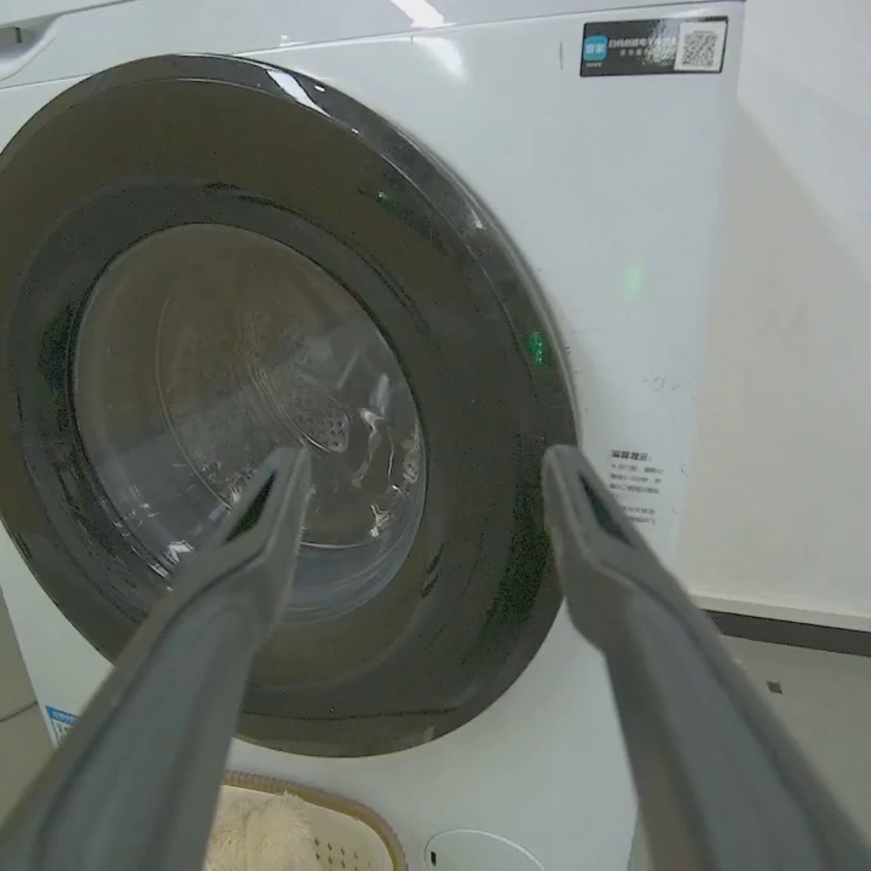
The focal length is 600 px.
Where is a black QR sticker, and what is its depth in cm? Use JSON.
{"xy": [653, 45], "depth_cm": 28.3}
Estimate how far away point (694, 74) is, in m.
0.281
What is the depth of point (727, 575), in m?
0.876
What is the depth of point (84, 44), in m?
0.375
